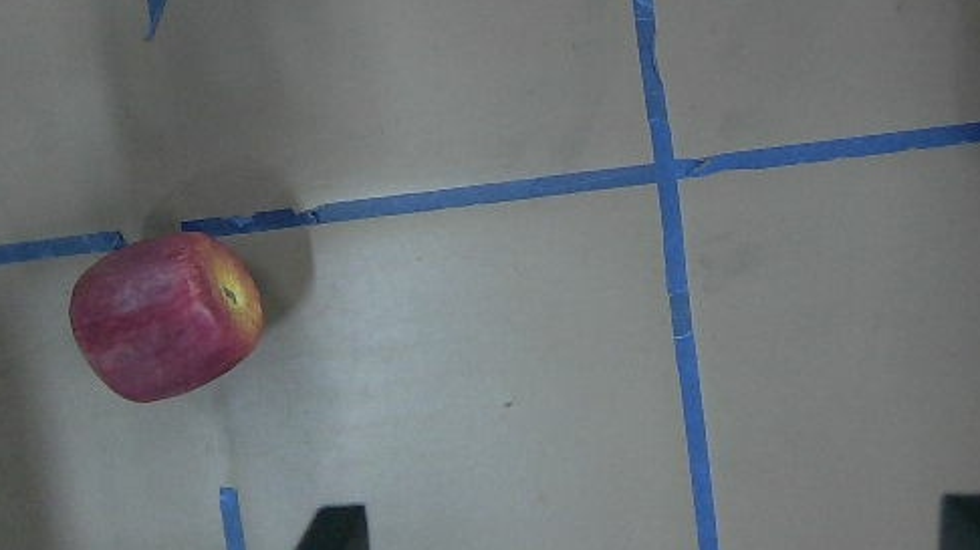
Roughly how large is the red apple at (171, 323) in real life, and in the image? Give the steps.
Physical span ≈ 7.2 cm
Endpoints: (132, 244), (201, 383)
Span in pixels = √((201 − 132)² + (383 − 244)²) = 155 px
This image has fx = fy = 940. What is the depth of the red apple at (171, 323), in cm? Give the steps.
Depth = focal length × physical span / span in pixels = 940 × 7.2 / 155 = 43.7 cm
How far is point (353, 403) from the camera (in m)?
0.49
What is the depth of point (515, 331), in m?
0.48
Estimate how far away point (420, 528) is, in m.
0.49
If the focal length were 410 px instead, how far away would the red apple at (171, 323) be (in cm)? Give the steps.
Depth = focal length × physical span / span in pixels = 410 × 7.2 / 155 = 19.0 cm
